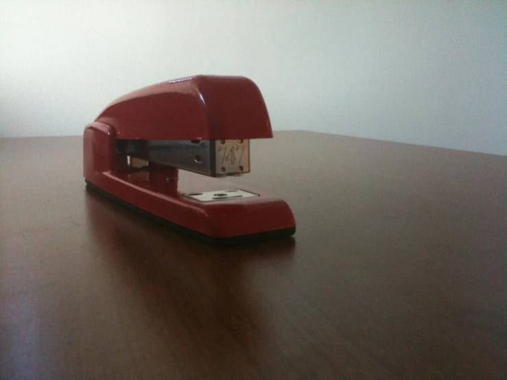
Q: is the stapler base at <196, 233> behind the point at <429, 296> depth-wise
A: Yes.
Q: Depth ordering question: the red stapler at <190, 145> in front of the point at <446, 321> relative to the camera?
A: No.
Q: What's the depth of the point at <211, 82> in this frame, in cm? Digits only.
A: 41.5
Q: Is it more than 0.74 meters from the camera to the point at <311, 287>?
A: No.
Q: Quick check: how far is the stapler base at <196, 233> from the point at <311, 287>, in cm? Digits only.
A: 9.7
